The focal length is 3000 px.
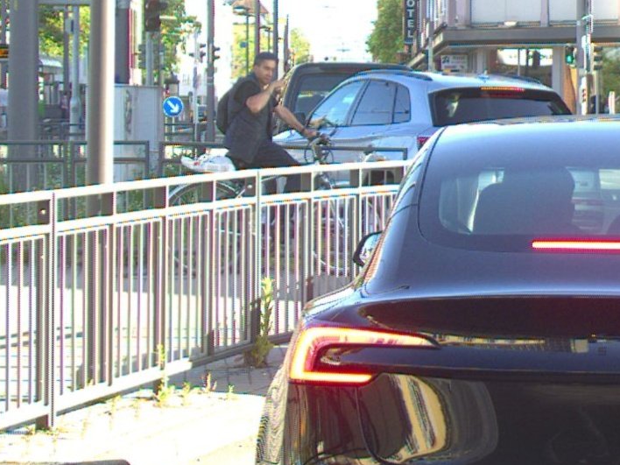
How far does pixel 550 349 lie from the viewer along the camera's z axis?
687 centimetres

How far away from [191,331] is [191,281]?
22cm

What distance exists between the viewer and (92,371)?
1200cm

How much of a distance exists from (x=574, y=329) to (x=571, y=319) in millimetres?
34

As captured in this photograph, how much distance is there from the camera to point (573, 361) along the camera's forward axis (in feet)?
22.5

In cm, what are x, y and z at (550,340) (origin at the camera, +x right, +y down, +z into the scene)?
(55, 25, 692)

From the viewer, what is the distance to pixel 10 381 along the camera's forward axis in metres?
11.2

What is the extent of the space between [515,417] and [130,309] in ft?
18.9

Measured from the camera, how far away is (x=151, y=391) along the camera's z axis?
1306 cm

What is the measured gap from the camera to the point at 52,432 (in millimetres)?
11866

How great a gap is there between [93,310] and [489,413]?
17.7ft

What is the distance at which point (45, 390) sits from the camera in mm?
11623

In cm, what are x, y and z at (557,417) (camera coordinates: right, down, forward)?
(57, 42, 688)

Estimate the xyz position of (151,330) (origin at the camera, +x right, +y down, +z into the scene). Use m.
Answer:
(-0.67, 0.41, 12.78)

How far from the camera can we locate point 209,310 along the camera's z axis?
533 inches

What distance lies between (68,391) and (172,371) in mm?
1263

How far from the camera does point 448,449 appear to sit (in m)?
6.91
